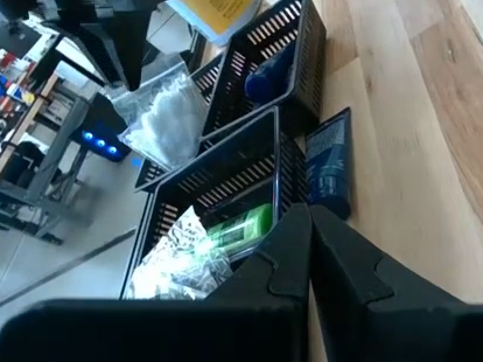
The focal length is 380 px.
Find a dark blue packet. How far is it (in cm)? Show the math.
Location: (330, 140)
Edge pixels: (307, 163), (350, 163)
Apparent size = 350 - 307 = 43 px
True size ≈ 3.2 cm
Distance = focal length * true size / apparent size = 380 * 3.2 / 43 = 28.3 cm
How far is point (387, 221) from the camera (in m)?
0.234
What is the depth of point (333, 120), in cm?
31.5
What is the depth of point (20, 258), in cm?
423.5
